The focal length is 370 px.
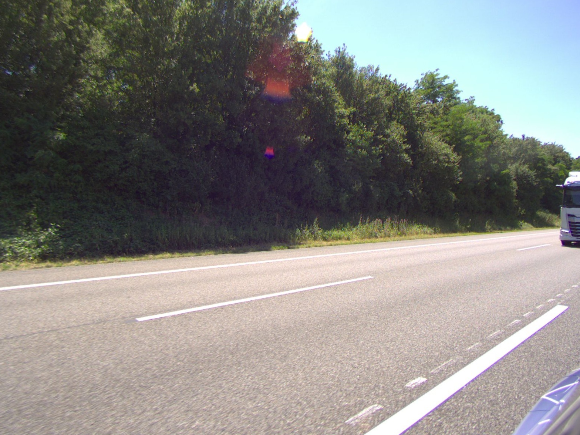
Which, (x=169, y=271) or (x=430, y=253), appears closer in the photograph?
(x=169, y=271)

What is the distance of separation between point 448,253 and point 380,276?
6813 mm

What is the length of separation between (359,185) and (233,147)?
1168 centimetres

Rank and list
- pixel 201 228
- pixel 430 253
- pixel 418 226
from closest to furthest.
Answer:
pixel 430 253 < pixel 201 228 < pixel 418 226

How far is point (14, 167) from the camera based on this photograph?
46.9 ft

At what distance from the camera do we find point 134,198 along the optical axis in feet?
56.1

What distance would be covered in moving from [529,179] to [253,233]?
2177 inches

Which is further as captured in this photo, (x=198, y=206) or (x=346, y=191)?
(x=346, y=191)

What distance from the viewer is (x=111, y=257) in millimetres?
11849

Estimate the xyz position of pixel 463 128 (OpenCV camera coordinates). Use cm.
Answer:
(1948, -962, 4322)

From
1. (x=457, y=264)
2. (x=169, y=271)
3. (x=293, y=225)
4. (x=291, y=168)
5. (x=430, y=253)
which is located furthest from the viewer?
(x=291, y=168)

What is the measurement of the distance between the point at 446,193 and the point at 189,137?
29.2 metres

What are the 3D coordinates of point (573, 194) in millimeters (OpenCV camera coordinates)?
(15703, -1261, 21864)

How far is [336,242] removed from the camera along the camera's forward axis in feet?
64.8

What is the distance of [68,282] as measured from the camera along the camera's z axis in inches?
302

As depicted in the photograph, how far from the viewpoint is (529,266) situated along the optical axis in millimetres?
11279

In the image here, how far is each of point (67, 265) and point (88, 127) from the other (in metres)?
7.70

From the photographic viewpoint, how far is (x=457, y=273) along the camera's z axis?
9.68 m

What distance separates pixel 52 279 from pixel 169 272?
2648 mm

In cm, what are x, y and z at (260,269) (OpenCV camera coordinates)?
(-78, 135, 978)

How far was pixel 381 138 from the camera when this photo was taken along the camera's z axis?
107 ft

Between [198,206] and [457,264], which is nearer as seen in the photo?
[457,264]

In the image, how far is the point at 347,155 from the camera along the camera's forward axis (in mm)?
29425
